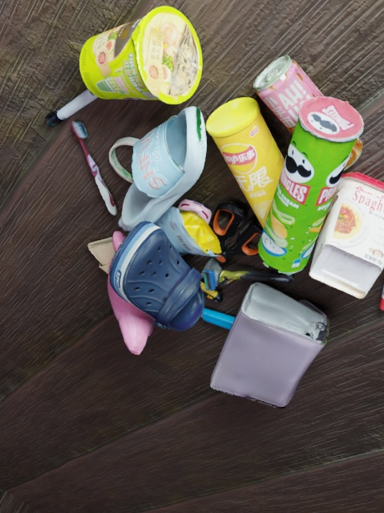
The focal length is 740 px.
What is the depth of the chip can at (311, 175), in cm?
87.0
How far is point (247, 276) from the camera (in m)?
1.153
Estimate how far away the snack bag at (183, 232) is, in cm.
111.6
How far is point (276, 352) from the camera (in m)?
1.163
